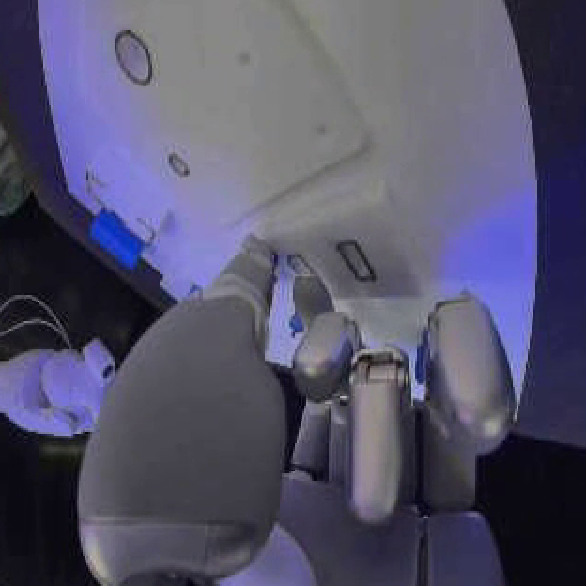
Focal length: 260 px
How much more depth does the point at x=329, y=246 have than the point at x=290, y=117, in inches?
1.6

How much is the distance from the point at x=369, y=106 to the point at x=145, y=190, in inches?
6.4

In this picture, how far from the camera is the point at x=395, y=211, in inches?
3.8

Is the point at x=369, y=106 further back in the scene than the point at x=363, y=213? Return a boolean.
false

For this image, determine the depth of the point at x=145, y=190. Answer in inches.
6.5

